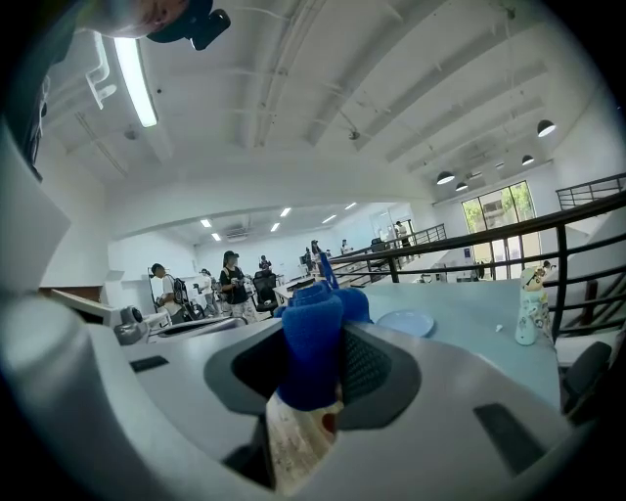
Q: From this vantage point, how far off is pixel [213, 175]? Roughly is fine. Tell me briefly.
A: Pixel [213, 175] lies at roughly 2.2 meters from the camera.
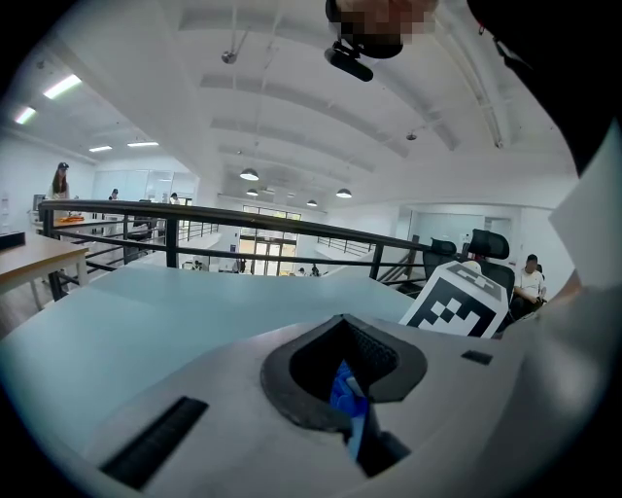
Q: From this vantage point, how far off is pixel [228, 135]? Roughly is fine. Tell me briefly.
A: Pixel [228, 135] lies at roughly 3.7 meters from the camera.
